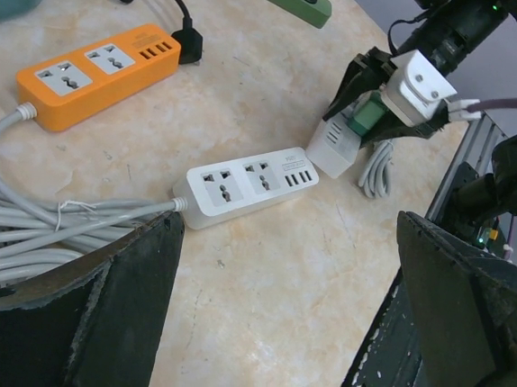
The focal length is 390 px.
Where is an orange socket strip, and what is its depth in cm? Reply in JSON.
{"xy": [78, 83], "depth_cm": 33.6}
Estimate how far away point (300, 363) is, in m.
0.361
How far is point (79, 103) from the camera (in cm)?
33.6
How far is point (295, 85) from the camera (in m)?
0.547
